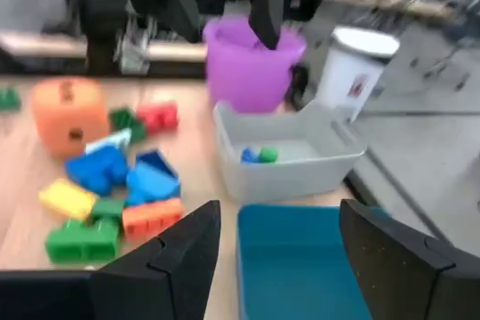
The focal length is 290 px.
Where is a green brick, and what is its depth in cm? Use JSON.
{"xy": [78, 244], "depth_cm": 28.1}
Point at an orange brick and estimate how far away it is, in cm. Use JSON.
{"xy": [148, 218], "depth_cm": 31.5}
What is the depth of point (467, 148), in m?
2.297
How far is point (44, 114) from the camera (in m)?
0.349
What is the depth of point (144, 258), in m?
0.062
